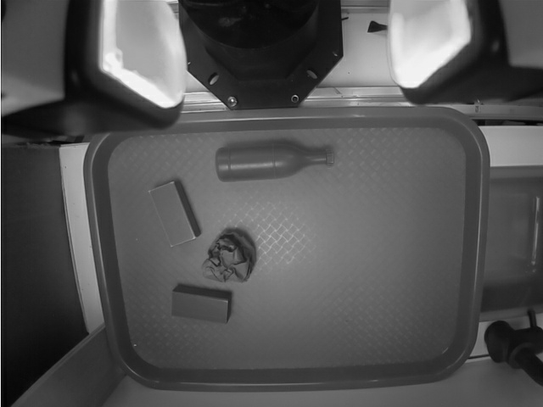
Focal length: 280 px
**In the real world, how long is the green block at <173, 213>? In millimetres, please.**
61

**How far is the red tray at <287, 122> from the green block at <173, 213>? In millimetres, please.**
145

